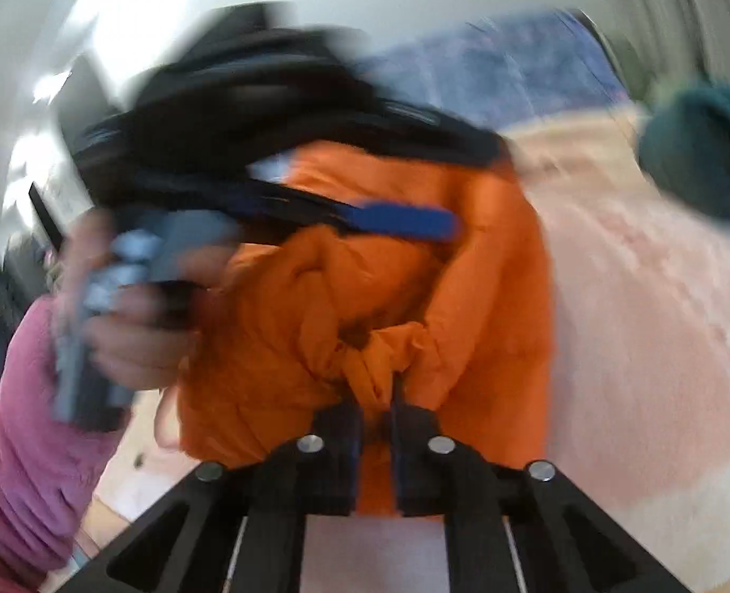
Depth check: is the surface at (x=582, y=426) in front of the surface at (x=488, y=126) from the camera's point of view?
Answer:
yes
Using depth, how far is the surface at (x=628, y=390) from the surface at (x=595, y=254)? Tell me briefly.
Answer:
That's roughly 15.4 cm.
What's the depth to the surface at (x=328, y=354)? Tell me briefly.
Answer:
I'd estimate 11.9 cm.
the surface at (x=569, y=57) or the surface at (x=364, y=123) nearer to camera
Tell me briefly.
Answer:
The nearer one is the surface at (x=364, y=123).
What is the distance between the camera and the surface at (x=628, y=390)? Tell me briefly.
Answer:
13.6 cm or so.
